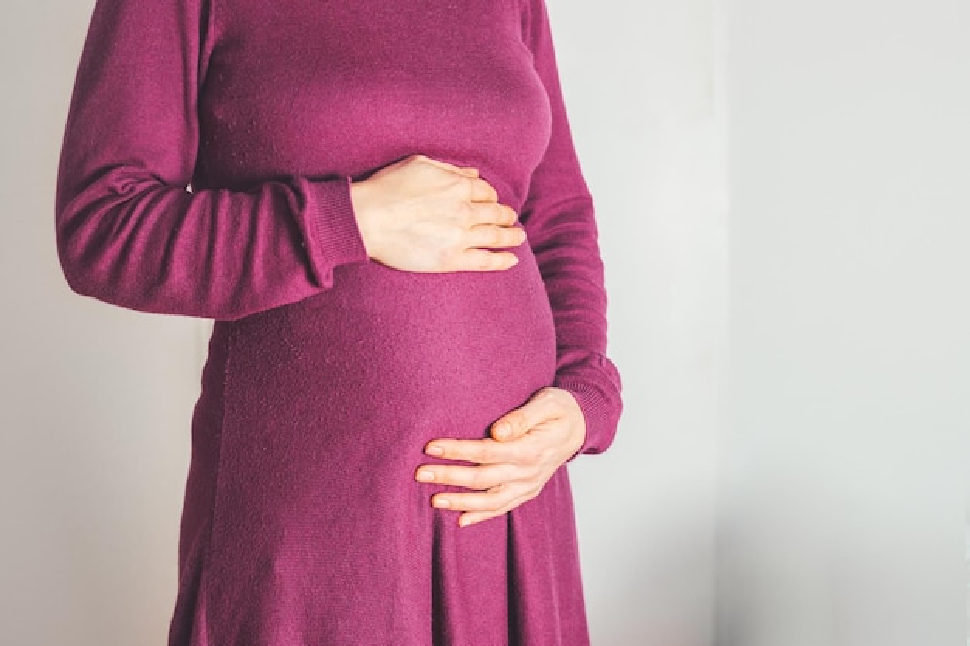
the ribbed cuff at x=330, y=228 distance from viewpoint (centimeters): 130.2
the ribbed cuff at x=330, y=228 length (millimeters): 90
